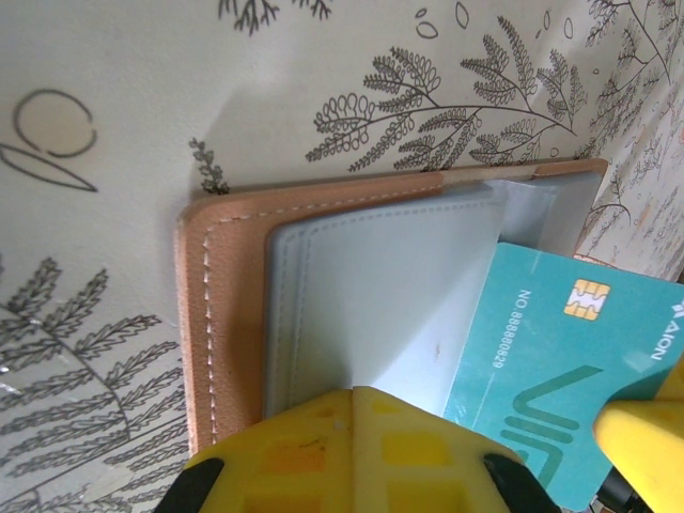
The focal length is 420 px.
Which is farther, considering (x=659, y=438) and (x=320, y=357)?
(x=659, y=438)

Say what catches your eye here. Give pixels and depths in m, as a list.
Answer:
- teal card [556,363]: 0.123 m

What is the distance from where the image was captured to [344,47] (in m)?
0.066

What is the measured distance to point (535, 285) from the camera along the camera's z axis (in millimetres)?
118

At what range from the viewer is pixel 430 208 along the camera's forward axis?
8.7cm

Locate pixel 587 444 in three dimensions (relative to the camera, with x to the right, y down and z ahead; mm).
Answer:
(76, 58, 129)

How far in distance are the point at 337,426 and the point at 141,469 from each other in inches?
1.39

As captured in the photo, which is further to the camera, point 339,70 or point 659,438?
point 659,438

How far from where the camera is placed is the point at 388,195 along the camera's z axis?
0.265ft

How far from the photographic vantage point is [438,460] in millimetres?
68

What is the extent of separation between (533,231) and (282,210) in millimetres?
90

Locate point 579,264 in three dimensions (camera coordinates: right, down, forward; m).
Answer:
(0.065, 0.002, 0.114)

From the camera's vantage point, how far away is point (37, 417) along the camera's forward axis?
0.057 meters

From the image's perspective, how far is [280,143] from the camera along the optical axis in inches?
2.56

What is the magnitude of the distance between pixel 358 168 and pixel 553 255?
0.067 metres

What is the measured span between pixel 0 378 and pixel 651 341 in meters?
0.142

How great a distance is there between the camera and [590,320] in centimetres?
11.7

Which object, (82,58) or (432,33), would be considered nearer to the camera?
(82,58)
